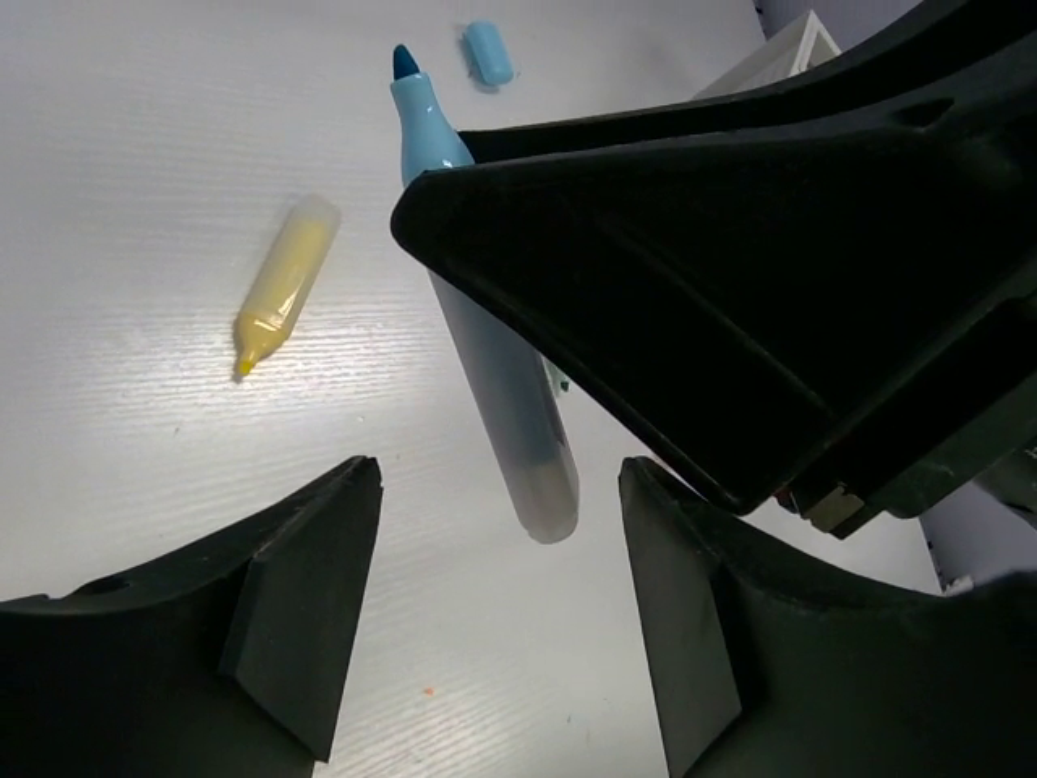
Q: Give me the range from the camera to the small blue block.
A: The small blue block sits about 42.0 cm away.
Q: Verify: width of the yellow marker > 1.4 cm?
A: Yep
